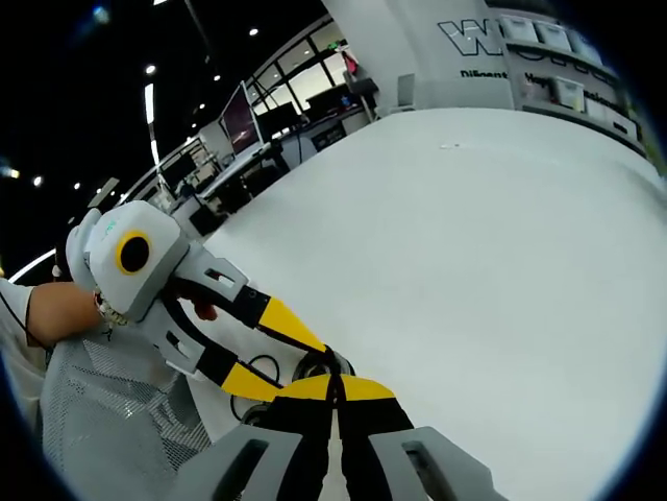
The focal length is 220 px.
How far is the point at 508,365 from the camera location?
99 mm

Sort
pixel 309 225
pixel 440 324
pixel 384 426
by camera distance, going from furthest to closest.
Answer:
pixel 309 225 → pixel 440 324 → pixel 384 426

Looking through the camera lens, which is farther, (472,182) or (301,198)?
(301,198)

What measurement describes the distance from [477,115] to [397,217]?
2.210 feet

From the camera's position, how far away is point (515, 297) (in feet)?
0.416

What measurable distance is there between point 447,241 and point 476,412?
15.7 cm

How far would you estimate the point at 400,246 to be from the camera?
218 mm

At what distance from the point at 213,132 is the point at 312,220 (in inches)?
218.10

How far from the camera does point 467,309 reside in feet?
0.465

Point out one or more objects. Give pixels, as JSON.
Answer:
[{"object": "wall sign", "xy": [469, 36]}]

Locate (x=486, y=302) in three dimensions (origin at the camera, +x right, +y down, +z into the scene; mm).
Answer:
(114, 28, 138)

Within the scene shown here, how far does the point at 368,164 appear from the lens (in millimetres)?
431

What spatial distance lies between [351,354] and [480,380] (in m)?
0.096

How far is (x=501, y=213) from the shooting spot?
18.9cm

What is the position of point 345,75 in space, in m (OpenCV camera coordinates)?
(0.099, -2.038, 1.715)

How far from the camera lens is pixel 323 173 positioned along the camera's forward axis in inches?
19.36

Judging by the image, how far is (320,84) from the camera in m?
2.580

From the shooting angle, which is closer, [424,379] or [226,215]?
[424,379]
